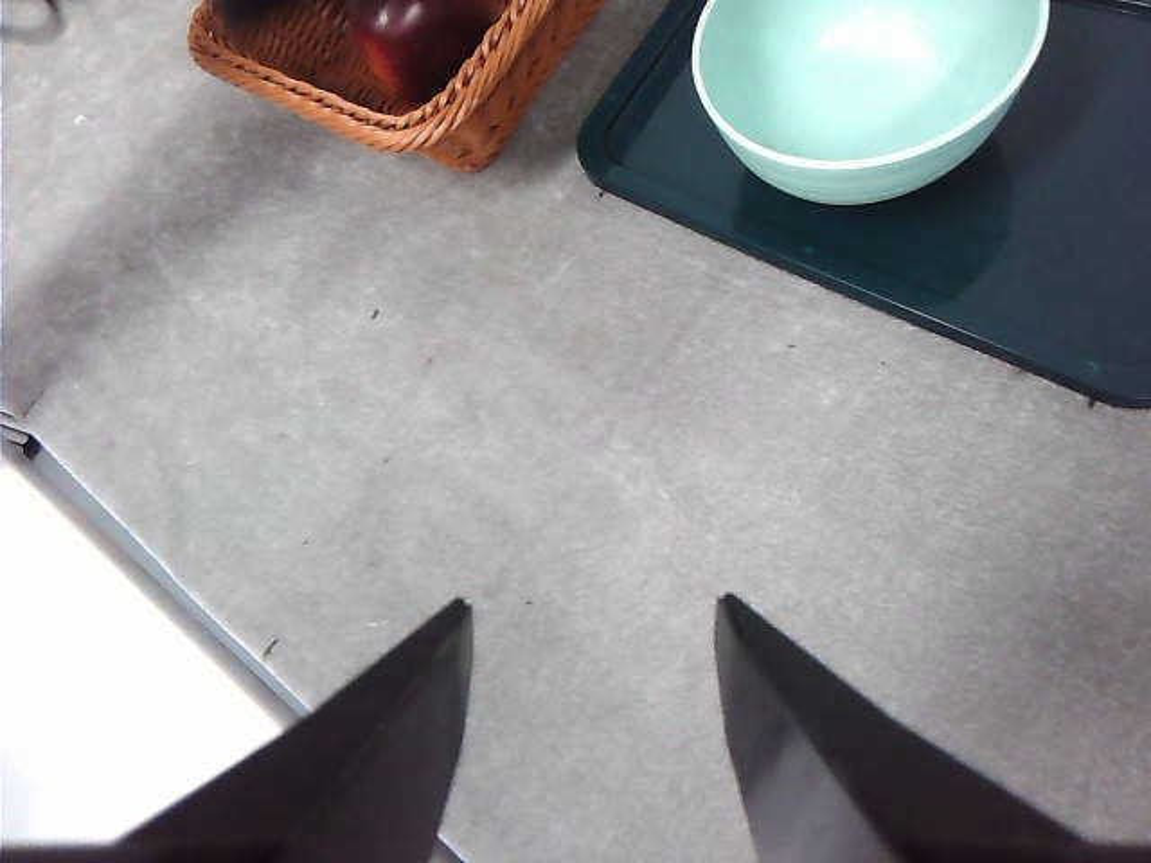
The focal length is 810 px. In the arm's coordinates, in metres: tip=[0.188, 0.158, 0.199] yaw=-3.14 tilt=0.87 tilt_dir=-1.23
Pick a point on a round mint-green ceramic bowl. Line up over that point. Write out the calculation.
Round mint-green ceramic bowl: at (849, 99)
Going straight down, the gripper lands at: (775, 725)
Gap right in the picture: about 0.054 m
Gap up in the picture: about 0.244 m
Picture right, in the arm's axes = (cos(yaw), sin(yaw)) = (cos(-3.14), sin(-3.14)) = (-1.000, -0.002)
Picture up, in the arm's axes = (-sin(yaw), cos(yaw)) = (0.002, -1.000)
Move = gap right * picture right + gap up * picture up = 0.054 * (-1.000, -0.002) + 0.244 * (0.002, -1.000) = (-0.054, -0.244) m
Target = tip + move = (0.188, 0.158) + (-0.054, -0.244) = (0.134, -0.086) m
Length of the move = sqrt((-0.054)^2 + (-0.244)^2) = 0.250 m
Lined up already (within 0.02 m)? 0.250 >= 0.02, so no
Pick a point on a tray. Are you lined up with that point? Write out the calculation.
Tray: at (1017, 256)
Going straight down, the gripper lands at: (775, 725)
Gap right in the picture: about 0.102 m
Gap up in the picture: about 0.161 m
Picture right, in the arm's axes = (cos(yaw), sin(yaw)) = (cos(-3.14), sin(-3.14)) = (-1.000, -0.002)
Picture up, in the arm's axes = (-sin(yaw), cos(yaw)) = (0.002, -1.000)
Move = gap right * picture right + gap up * picture up = 0.102 * (-1.000, -0.002) + 0.161 * (0.002, -1.000) = (-0.102, -0.161) m
Target = tip + move = (0.188, 0.158) + (-0.102, -0.161) = (0.086, -0.003) m
Length of the move = sqrt((-0.102)^2 + (-0.161)^2) = 0.191 m
Lined up (within 0.02 m)? 0.191 >= 0.02, so no
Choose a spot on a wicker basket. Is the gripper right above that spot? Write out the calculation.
Wicker basket: at (306, 63)
Going straight down, the gripper lands at: (775, 725)
Gap right in the picture: about -0.215 m
Gap up in the picture: about 0.339 m
Picture right, in the arm's axes = (cos(yaw), sin(yaw)) = (cos(-3.14), sin(-3.14)) = (-1.000, -0.002)
Picture up, in the arm's axes = (-sin(yaw), cos(yaw)) = (0.002, -1.000)
Move = gap right * picture right + gap up * picture up = -0.215 * (-1.000, -0.002) + 0.339 * (0.002, -1.000) = (0.216, -0.339) m
Target = tip + move = (0.188, 0.158) + (0.216, -0.339) = (0.404, -0.181) m
Length of the move = sqrt(0.216^2 + (-0.339)^2) = 0.402 m
Lined up (within 0.02 m)? 0.402 >= 0.02, so no
